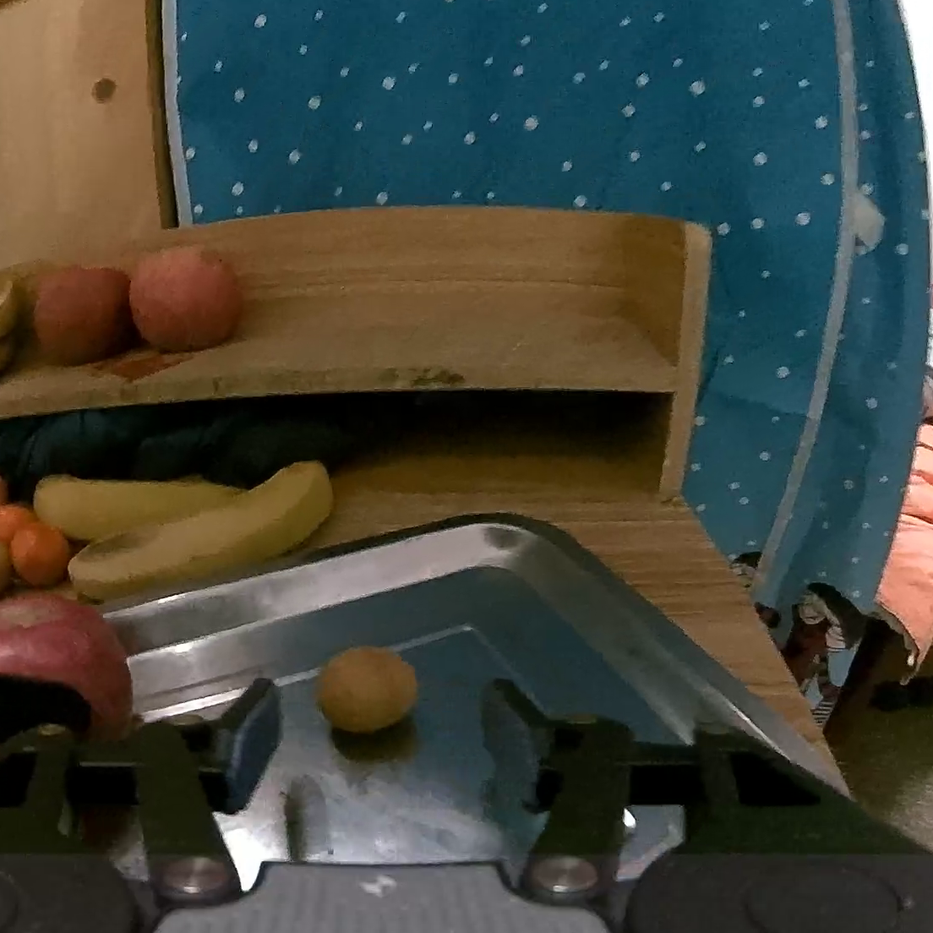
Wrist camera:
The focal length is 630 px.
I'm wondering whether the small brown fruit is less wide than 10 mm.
nope
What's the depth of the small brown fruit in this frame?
172 mm or so.
